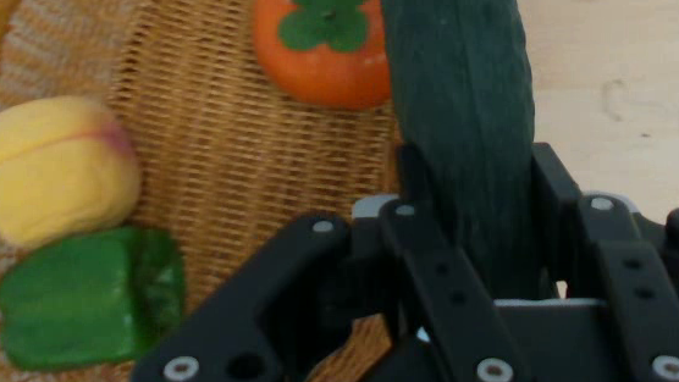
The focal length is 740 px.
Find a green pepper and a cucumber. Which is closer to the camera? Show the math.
Green pepper: pixel (79, 299), depth ≈ 33.8 cm
Cucumber: pixel (453, 55), depth ≈ 17.8 cm
Comparison: 17.8 < 33.8
Closer: cucumber
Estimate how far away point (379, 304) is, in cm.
14.8
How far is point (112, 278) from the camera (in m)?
0.337
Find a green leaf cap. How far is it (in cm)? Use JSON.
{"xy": [324, 29], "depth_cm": 34.5}
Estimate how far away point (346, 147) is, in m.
0.397
